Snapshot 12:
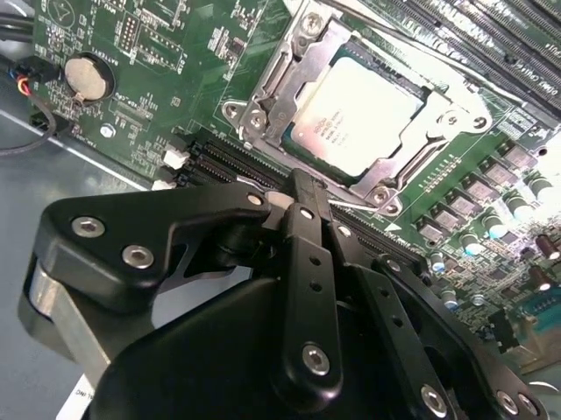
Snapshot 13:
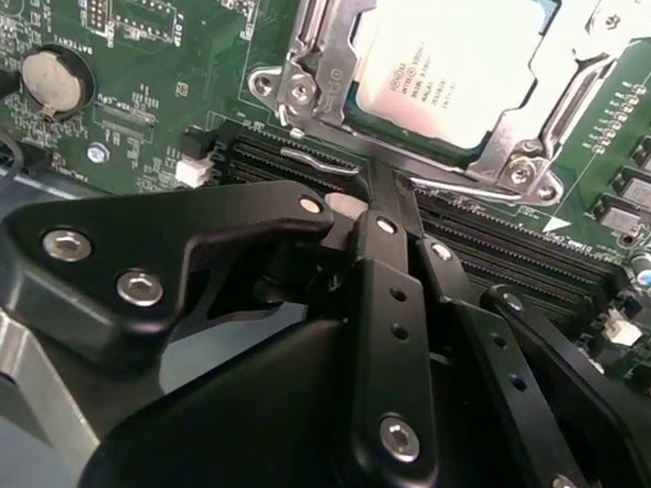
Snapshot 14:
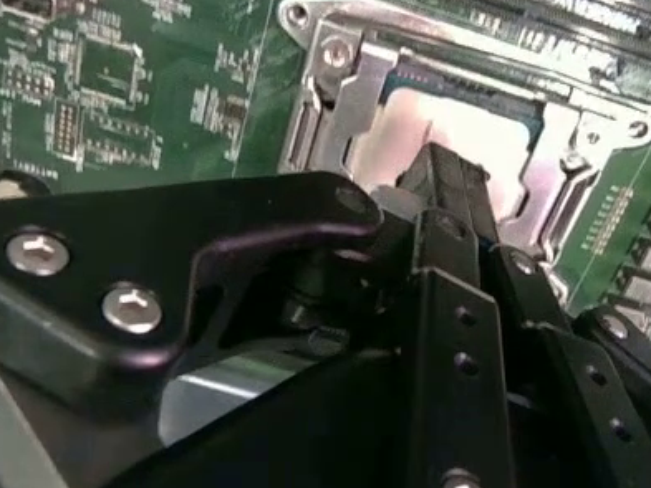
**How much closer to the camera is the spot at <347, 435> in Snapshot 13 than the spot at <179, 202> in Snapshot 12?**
1.1in

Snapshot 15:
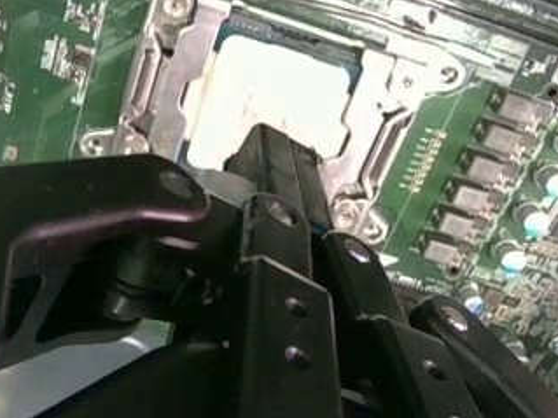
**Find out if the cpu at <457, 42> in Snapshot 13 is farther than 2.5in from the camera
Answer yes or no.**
yes

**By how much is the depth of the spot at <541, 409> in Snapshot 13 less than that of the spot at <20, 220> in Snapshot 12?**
5.4in

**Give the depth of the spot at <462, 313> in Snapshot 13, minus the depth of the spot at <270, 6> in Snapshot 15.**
-3.8in

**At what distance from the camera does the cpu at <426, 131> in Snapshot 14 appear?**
6.7in

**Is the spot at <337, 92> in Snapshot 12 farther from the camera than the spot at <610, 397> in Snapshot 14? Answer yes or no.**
yes

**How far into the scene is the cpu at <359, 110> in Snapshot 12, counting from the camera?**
5.8in

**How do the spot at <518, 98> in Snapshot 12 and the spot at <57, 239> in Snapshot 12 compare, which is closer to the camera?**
the spot at <57, 239> in Snapshot 12

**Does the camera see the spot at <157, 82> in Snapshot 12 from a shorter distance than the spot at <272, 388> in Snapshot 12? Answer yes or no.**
no

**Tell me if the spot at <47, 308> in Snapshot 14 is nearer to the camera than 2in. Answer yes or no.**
no

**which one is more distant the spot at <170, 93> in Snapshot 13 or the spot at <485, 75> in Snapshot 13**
the spot at <170, 93> in Snapshot 13

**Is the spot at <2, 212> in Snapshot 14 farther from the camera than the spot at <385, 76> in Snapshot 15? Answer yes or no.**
no

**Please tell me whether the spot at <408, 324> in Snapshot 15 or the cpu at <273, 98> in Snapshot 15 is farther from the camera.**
the cpu at <273, 98> in Snapshot 15

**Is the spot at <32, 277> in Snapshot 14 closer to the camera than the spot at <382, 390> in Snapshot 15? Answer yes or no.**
yes

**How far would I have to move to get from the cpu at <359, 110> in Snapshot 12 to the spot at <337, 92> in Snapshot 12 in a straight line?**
0.5in

